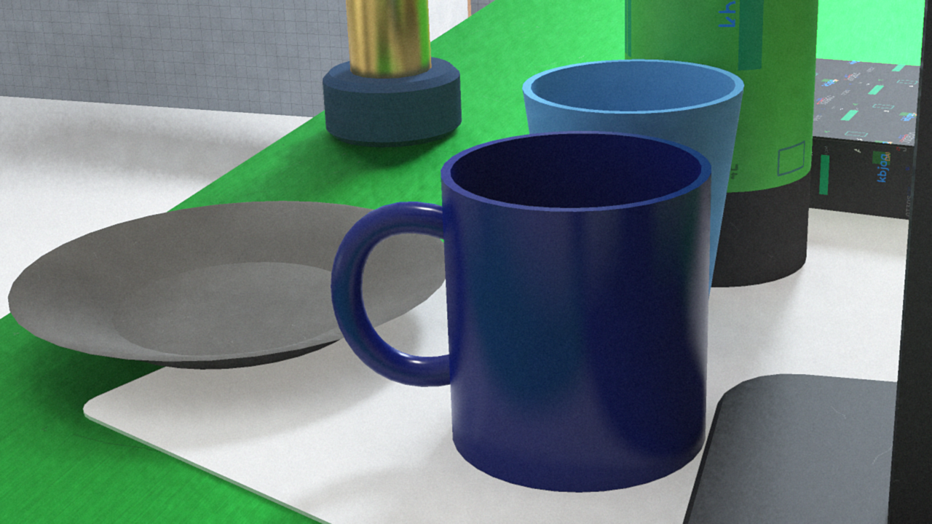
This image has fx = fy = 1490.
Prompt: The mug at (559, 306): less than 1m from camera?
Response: Yes

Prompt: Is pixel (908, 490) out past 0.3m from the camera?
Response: Yes

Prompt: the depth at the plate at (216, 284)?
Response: 0.609m

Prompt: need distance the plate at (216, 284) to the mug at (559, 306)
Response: 0.223m

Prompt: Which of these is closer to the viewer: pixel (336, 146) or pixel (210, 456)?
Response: Pixel (210, 456)

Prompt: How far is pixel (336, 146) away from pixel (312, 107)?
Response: 2.829m

